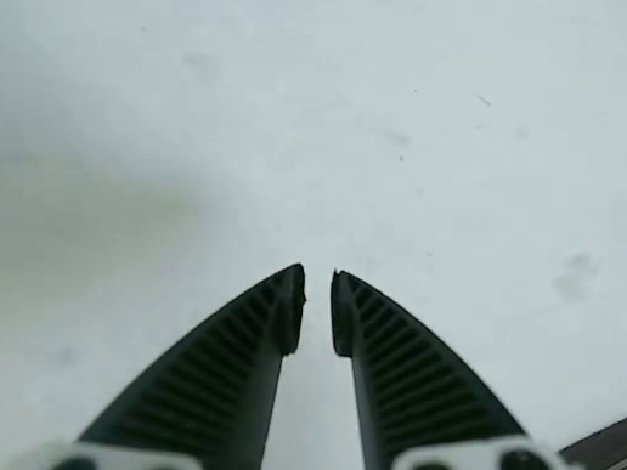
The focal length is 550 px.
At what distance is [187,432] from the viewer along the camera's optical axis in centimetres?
8.7

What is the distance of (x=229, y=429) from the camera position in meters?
0.090

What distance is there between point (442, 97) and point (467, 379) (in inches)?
4.49

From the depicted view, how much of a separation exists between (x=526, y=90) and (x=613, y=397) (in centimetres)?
13.4

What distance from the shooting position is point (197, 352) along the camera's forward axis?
10.4 centimetres

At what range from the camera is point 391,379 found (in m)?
0.098

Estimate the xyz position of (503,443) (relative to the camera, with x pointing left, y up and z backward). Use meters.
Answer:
(-0.028, -0.031, -0.079)

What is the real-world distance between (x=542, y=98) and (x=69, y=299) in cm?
17.3

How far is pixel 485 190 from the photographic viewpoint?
19.3cm

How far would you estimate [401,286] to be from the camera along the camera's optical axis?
19.8 cm

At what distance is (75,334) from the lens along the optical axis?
187mm

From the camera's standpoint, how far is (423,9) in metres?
0.175

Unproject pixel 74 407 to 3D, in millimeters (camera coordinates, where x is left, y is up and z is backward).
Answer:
(81, -59, -194)

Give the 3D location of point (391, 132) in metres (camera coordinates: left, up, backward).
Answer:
(-0.027, 0.035, -0.184)

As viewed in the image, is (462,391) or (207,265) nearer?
(462,391)

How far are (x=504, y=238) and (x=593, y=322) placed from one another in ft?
0.178

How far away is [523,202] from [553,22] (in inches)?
2.45

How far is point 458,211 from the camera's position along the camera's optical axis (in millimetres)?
194

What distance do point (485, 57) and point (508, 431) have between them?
135 millimetres

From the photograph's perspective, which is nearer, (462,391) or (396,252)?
(462,391)

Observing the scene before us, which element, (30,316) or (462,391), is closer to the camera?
(462,391)
